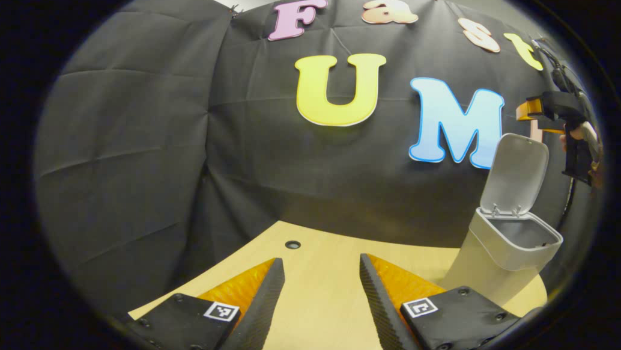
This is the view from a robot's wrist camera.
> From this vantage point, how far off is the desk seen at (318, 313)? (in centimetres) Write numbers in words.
thirty-five centimetres
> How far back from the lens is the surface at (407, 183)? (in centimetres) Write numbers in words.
fifty-nine centimetres
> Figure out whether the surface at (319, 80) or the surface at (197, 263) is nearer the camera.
the surface at (319, 80)
